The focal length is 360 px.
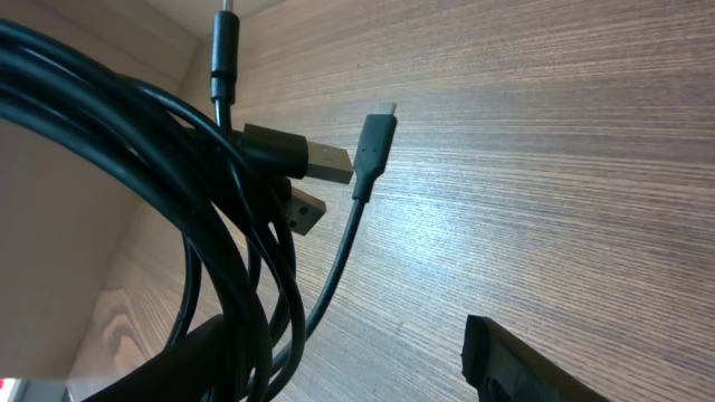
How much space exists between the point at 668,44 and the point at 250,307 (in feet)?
0.878

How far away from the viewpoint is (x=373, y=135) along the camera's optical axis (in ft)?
0.438

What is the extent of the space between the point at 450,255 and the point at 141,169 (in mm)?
225

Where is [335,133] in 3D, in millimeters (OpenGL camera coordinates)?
(-20, 72, -390)

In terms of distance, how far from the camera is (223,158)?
86mm

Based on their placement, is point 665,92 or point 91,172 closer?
point 665,92

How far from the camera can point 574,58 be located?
242 mm

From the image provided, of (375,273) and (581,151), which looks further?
(375,273)

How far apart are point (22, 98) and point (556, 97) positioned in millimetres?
270

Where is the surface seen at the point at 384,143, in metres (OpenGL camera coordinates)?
(0.011, 0.021, -0.131)

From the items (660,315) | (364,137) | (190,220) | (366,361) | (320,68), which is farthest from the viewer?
(320,68)

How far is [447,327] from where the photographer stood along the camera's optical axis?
24.7 centimetres

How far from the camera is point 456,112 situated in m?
0.294

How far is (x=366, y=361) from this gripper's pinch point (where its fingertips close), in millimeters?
207

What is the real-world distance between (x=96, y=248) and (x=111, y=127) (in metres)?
0.837

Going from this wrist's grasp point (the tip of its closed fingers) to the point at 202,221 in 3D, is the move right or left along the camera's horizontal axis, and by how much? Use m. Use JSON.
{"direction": "left", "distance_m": 0.032}

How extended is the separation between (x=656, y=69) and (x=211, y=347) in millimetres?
268

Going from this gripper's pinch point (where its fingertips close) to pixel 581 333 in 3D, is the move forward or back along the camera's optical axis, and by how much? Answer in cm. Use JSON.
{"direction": "forward", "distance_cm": 10.1}

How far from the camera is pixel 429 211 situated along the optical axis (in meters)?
0.283

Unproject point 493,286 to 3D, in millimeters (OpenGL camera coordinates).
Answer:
(91, -56, -235)

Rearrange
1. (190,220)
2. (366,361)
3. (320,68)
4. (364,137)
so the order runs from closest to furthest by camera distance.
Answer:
(190,220) < (364,137) < (366,361) < (320,68)

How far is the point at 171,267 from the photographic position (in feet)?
1.845

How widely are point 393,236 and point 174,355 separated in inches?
9.44

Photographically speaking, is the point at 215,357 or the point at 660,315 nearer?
the point at 215,357

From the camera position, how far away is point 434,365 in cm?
24.5

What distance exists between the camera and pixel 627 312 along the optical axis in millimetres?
186

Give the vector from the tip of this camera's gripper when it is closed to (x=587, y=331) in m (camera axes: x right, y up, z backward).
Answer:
(0.127, -0.036, -0.100)
